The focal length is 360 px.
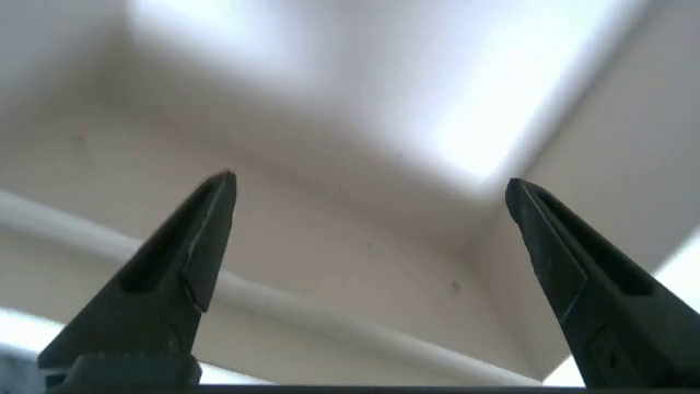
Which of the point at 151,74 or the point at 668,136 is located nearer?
the point at 668,136

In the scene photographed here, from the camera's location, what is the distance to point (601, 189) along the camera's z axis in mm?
216

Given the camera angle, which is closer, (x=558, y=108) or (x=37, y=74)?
(x=37, y=74)

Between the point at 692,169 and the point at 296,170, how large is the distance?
0.251 meters

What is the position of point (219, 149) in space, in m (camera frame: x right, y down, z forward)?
(-0.105, -0.039, 0.291)

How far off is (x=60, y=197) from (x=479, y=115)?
0.285 m

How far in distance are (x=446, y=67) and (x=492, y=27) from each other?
0.041 m

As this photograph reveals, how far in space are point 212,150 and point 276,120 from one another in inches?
2.21

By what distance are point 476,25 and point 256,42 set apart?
0.529 feet

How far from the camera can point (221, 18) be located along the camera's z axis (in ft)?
0.832

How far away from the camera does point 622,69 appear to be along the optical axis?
0.234 meters

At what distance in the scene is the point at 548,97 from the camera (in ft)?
0.915

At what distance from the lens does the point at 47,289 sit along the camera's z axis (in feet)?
0.489

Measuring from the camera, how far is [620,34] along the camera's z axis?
0.248m

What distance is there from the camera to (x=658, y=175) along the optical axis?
186 mm

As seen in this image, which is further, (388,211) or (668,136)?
(388,211)

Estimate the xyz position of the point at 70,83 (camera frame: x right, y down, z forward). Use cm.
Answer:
(-17.5, -7.2, 22.2)

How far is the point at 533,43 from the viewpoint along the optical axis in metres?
0.263

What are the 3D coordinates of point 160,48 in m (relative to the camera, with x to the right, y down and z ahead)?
(-0.138, -0.110, 0.260)

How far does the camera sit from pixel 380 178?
316mm

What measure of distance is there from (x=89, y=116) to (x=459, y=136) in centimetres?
27.6
